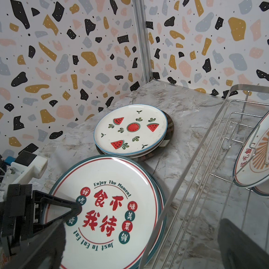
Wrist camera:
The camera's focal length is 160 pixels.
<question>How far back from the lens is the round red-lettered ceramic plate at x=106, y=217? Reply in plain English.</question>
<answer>The picture puts the round red-lettered ceramic plate at x=106, y=217 at a depth of 0.293m.</answer>
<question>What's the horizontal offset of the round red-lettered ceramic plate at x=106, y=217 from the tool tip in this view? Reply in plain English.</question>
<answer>Compared with the fingertips, the round red-lettered ceramic plate at x=106, y=217 sits off to the side by 0.065m left.</answer>
